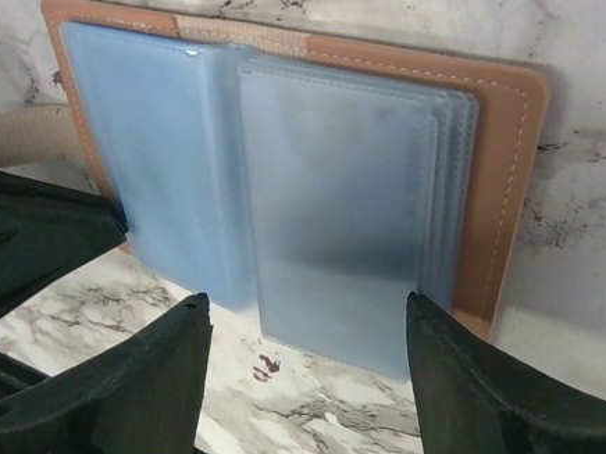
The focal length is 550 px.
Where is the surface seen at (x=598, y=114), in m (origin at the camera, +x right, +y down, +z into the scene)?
(0.062, -0.024, 0.112)

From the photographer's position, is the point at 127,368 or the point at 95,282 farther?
the point at 95,282

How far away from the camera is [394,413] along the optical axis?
197 mm

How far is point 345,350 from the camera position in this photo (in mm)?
174

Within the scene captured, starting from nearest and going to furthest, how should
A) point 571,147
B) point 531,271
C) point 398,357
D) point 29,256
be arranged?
1. point 571,147
2. point 531,271
3. point 398,357
4. point 29,256

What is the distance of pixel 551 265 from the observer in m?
0.13

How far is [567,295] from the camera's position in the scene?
0.445ft

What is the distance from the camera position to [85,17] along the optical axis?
175 mm

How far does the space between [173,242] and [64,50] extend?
73 mm

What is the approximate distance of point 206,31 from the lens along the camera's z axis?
0.15 metres

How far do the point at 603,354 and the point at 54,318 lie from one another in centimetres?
29.2

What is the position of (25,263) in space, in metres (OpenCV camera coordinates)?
(-0.097, 0.013, 0.193)

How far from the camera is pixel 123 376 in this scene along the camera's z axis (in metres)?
0.09

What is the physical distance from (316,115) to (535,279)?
7.1 centimetres

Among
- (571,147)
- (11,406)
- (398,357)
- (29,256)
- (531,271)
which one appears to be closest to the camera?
(11,406)

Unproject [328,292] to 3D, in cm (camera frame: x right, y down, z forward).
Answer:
(0.8, 2.0, 16.3)

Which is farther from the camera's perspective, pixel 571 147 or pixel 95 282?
pixel 95 282

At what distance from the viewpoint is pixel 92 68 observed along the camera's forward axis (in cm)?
17.5

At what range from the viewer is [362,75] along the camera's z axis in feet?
0.42

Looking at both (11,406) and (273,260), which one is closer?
(11,406)

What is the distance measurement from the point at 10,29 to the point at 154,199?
8.8cm

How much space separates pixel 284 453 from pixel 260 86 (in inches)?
7.30

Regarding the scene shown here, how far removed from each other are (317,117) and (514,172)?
48 millimetres
